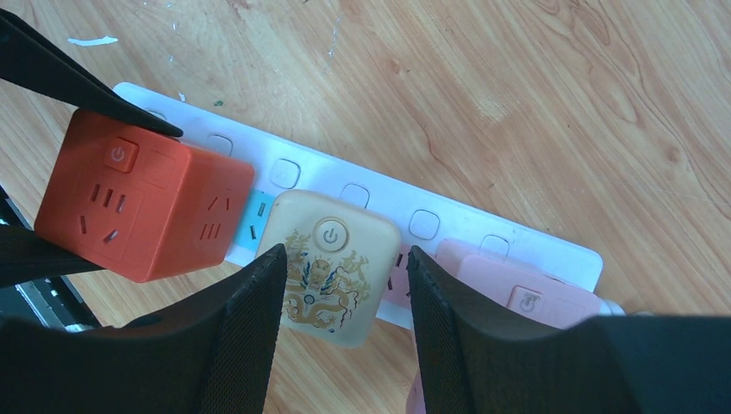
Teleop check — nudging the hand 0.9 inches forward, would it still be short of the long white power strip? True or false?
true
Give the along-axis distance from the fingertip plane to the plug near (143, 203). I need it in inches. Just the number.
0.6
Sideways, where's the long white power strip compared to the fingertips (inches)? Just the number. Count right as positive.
1.7
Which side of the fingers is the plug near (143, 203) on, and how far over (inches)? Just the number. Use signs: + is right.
-3.2
